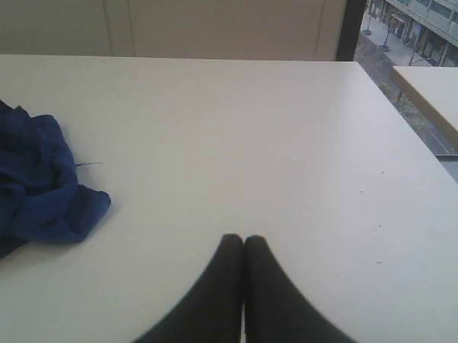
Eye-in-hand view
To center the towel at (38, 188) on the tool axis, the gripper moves 19 centimeters to the left and 8 centimeters down.
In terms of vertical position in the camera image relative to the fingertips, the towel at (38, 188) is further up.
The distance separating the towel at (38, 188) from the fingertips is 31 centimeters.
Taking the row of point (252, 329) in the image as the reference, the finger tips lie above it.
